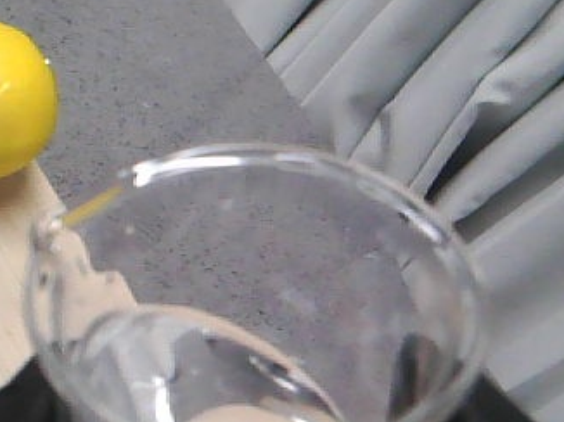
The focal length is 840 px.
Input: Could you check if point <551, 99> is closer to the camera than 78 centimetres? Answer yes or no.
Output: yes
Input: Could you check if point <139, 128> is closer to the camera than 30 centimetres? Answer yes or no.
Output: no
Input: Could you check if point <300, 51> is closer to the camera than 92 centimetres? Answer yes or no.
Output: yes
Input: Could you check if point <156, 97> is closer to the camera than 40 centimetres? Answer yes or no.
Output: no
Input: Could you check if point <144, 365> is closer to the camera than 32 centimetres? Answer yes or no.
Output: yes
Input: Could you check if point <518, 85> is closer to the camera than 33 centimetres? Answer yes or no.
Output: no
